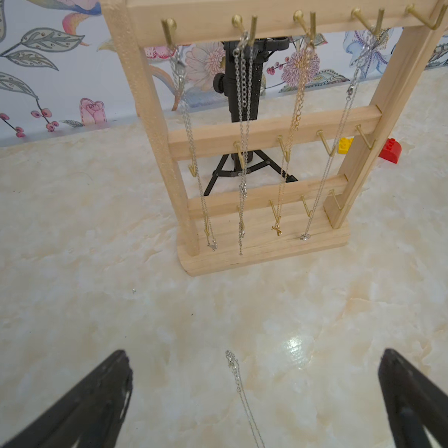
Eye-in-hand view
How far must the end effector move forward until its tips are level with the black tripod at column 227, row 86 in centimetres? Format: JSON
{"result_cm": 27.4}

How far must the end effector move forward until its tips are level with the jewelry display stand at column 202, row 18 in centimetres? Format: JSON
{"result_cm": 12.4}

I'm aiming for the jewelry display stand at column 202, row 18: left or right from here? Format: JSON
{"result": "left"}

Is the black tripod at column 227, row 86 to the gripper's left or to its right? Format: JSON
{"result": "left"}

